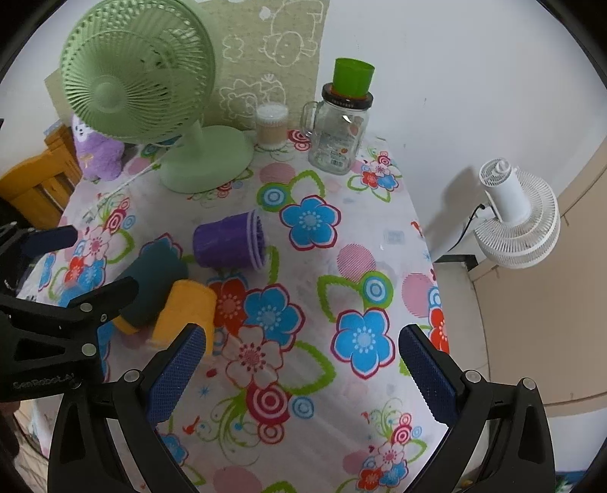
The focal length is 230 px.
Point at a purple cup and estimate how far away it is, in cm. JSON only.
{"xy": [232, 242], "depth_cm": 23.5}
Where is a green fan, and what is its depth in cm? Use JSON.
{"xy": [146, 89], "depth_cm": 13.7}
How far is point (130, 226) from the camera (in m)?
0.300
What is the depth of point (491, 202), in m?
0.408
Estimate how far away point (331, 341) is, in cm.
25.5
